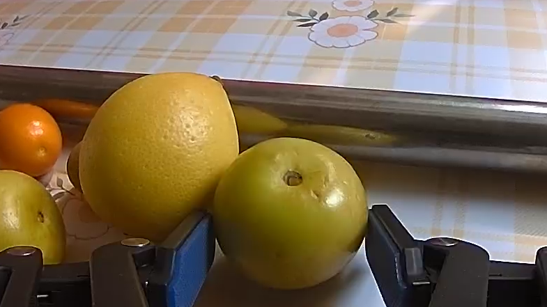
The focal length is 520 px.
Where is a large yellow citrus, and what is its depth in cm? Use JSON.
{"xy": [160, 143], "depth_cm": 15.6}
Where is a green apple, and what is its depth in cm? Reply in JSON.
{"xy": [288, 205], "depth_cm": 13.1}
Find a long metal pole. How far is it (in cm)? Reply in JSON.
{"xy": [401, 127], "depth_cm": 18.4}
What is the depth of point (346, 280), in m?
0.16
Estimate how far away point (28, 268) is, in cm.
8.4
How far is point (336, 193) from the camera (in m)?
0.13
